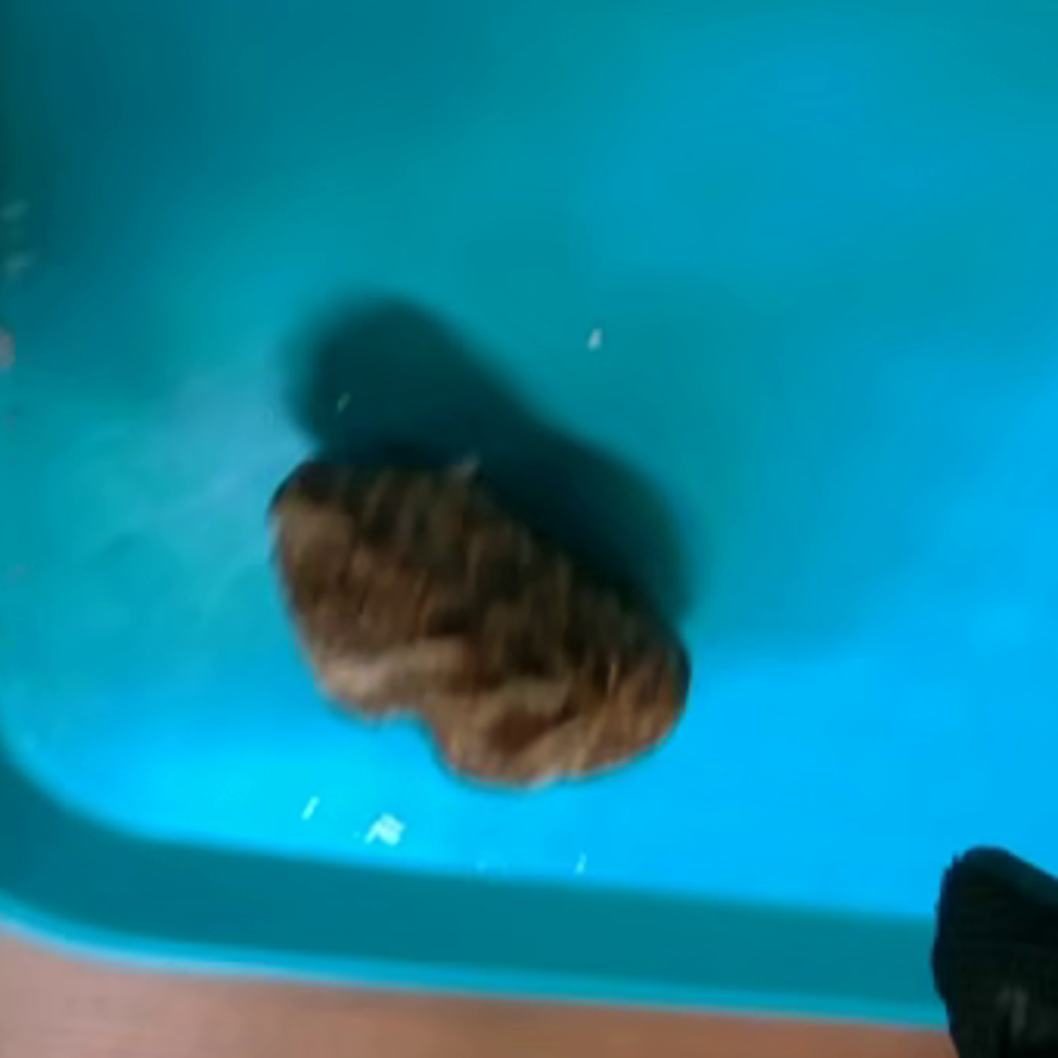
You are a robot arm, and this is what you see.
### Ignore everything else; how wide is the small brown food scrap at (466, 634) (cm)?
I'd say 2.8 cm.

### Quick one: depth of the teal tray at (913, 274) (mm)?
119 mm, roughly.

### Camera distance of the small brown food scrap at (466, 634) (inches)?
Somewhere near 4.3 in.

